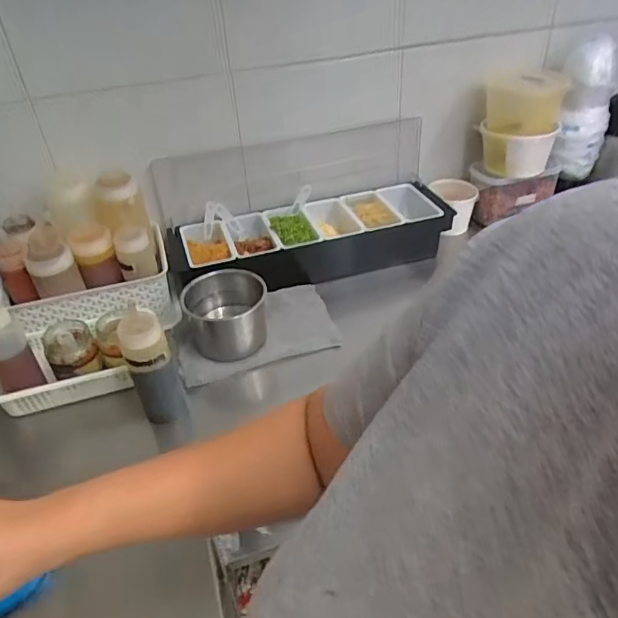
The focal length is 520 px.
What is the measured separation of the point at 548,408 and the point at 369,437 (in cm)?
9.0

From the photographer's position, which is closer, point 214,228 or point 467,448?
point 467,448

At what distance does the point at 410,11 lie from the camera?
2.659ft

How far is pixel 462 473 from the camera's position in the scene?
207 millimetres

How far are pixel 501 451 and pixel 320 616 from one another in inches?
3.90

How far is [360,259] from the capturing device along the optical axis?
2.999ft

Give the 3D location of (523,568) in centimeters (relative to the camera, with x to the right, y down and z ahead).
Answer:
(7.0, 8.5, 17.1)

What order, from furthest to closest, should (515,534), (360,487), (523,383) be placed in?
(360,487) > (523,383) > (515,534)

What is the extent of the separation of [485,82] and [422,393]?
0.932 metres

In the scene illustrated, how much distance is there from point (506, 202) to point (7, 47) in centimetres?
84.5

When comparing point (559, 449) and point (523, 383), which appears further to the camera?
point (523, 383)

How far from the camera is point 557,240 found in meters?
0.228

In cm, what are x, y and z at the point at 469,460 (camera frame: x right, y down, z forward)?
(6.4, 6.0, 20.8)

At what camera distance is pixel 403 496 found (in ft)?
0.730

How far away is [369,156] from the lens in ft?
3.143

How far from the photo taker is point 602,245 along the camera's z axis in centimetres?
21.5

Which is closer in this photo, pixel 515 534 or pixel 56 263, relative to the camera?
pixel 515 534

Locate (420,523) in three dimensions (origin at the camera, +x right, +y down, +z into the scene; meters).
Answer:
(0.044, 0.085, 0.207)

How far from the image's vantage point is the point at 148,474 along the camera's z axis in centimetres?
37.7

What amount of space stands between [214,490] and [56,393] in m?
0.412

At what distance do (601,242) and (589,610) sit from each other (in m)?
0.138

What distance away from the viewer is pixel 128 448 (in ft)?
2.584

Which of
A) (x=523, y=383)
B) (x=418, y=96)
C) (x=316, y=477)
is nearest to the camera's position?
(x=523, y=383)
